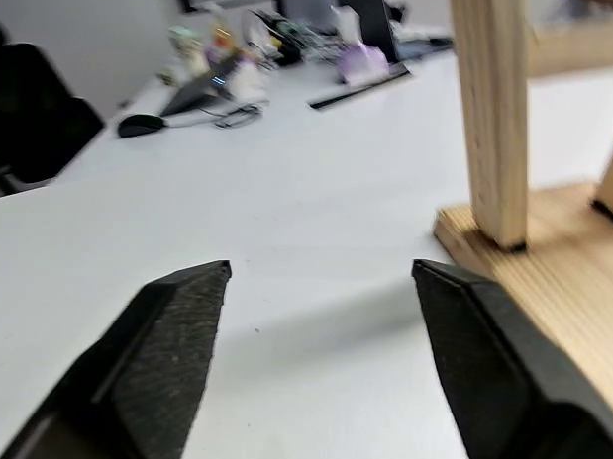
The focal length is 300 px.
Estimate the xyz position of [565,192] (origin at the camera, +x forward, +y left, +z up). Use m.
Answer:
(0.262, -0.228, 0.033)

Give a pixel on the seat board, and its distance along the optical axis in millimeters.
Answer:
(556,278), 192 millimeters

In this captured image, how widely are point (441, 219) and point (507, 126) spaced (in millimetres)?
103

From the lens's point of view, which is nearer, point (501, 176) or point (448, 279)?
point (448, 279)

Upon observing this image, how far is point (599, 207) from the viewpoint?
23.7 centimetres

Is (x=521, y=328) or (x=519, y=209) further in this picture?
(x=519, y=209)

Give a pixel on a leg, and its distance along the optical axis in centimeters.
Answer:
(491, 110), 17.9 centimeters

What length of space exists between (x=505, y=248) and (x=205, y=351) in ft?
0.724

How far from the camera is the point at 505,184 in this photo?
19.3 cm

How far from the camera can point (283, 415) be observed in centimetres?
16.8

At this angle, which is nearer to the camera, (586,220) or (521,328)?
(521,328)

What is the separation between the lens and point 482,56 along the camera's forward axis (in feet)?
0.553

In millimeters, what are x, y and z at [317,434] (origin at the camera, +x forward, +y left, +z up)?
(157, -6, -112)

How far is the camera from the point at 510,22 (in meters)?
0.153

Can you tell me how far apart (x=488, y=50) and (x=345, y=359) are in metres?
0.196

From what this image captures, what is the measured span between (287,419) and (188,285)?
0.436ft

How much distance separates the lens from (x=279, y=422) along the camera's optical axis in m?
0.165

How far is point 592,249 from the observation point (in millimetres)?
206

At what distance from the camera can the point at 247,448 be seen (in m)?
0.156
